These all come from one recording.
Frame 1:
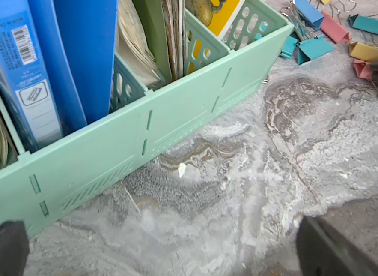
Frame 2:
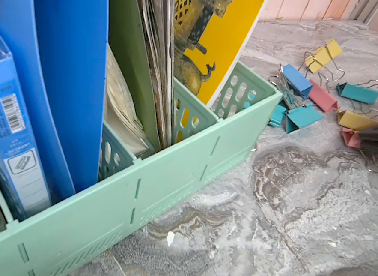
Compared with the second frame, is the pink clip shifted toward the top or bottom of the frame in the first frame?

top

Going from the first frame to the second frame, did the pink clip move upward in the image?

no

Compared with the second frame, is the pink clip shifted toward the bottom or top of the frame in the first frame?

top

